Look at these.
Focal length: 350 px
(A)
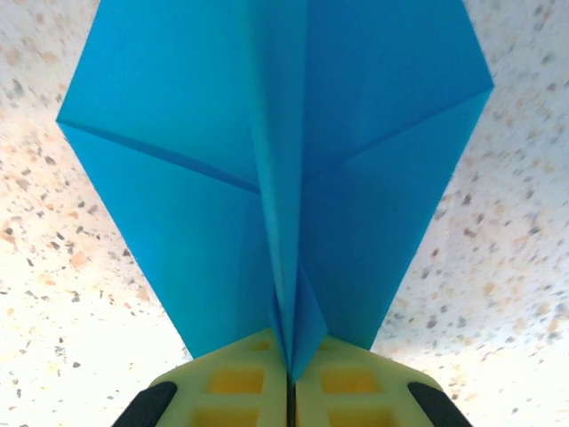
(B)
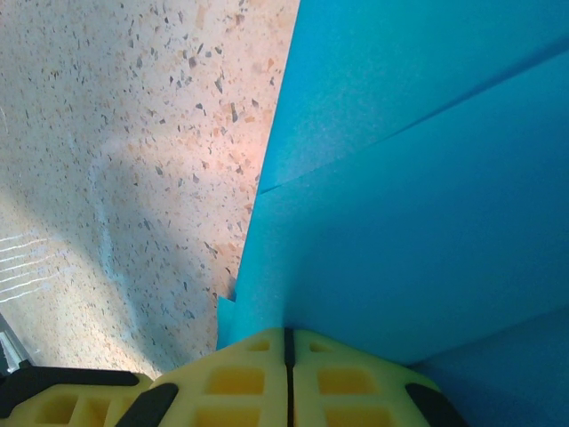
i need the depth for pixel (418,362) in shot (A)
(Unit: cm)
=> 11.0 cm
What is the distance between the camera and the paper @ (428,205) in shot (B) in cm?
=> 6.1 cm
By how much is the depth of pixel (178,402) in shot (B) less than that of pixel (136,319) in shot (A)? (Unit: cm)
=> 4.7 cm
